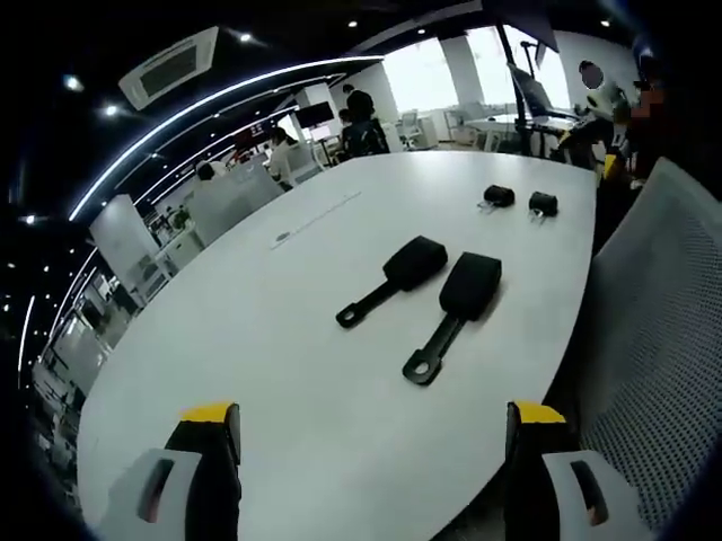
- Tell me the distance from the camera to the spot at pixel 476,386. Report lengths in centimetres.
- Looks like 18.1 cm.
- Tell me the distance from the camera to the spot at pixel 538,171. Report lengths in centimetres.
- Looks like 44.8 cm.
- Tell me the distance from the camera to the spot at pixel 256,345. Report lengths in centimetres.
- Looks like 31.1 cm.
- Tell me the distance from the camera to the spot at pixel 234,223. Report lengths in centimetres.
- Looks like 101.5 cm.
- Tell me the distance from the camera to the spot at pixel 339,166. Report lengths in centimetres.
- Looks like 112.0 cm.
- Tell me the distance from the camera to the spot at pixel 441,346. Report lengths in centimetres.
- Looks like 21.7 cm.
